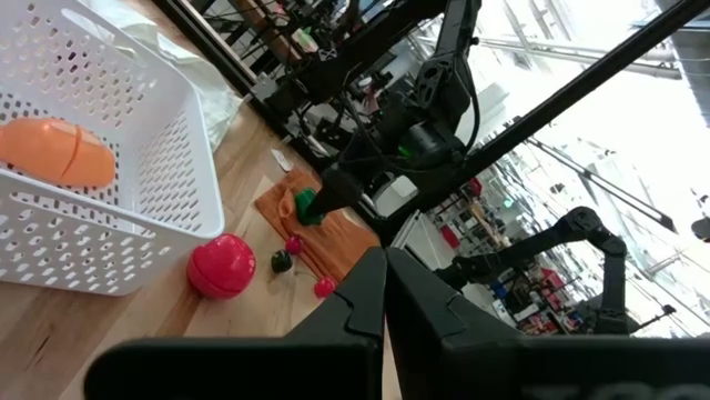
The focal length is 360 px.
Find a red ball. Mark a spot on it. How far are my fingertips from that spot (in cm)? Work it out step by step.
Where the fingertips would meet: at (390, 266), depth: about 11.0 cm
Red ball: at (223, 261), depth: about 29.4 cm
Ahead = object depth - fingertip depth = 29.4 - 11.0 = 18.4 cm
Right of the fingertips: about -12.0 cm
Down from the fingertips: about 2.9 cm
Straight-line distance = sqrt(ahead^2 + right^2 + down^2) = sqrt(18.4^2 + (-12.0)^2 + 2.9^2) = 22.2 cm
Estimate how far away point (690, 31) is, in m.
1.930
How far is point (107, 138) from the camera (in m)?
0.318
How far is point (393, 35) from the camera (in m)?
0.649
